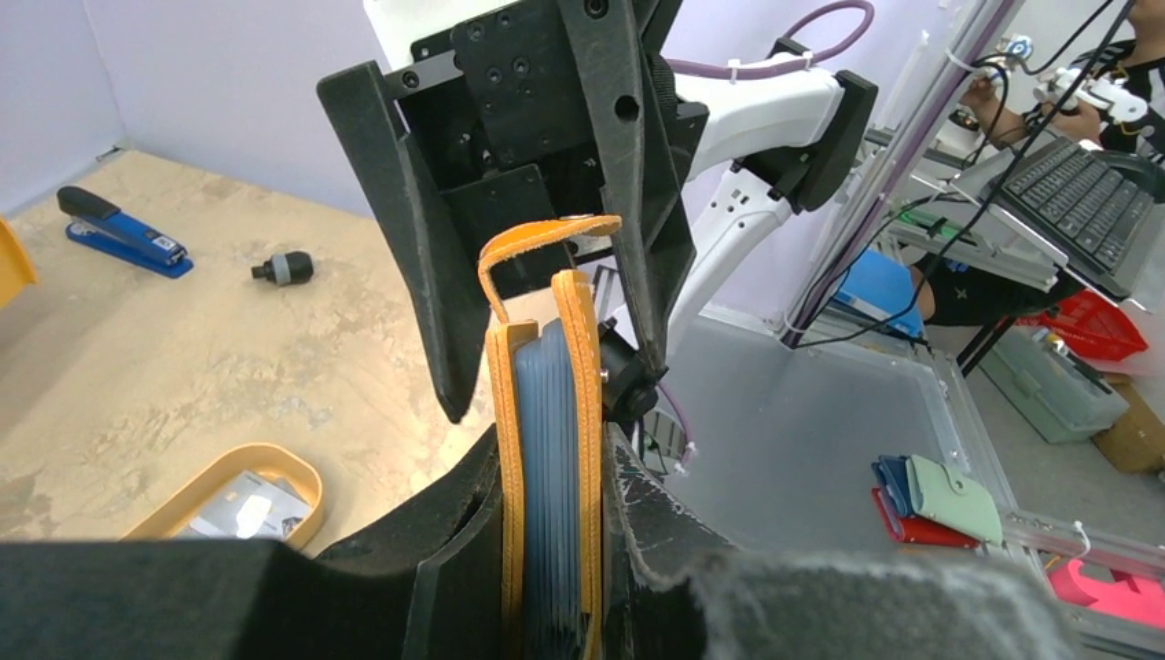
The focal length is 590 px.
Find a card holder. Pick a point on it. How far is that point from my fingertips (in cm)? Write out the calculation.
Where the fingertips would meet: pixel (560, 435), depth ≈ 14.8 cm
Card holder: pixel (952, 501), depth ≈ 67.2 cm
Forward = object depth − fingertip depth = 67.2 − 14.8 = 52.4 cm
Right of the fingertips ≈ 42.3 cm
Down from the fingertips ≈ 16.5 cm
Distance = √(forward² + right² + down²) = √(52.4² + 42.3² + 16.5²) = 69.3 cm
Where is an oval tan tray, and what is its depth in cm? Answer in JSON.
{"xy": [264, 459], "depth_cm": 54.2}
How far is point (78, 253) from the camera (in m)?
0.687
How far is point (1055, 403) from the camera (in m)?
2.207
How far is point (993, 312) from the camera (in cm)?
136.0
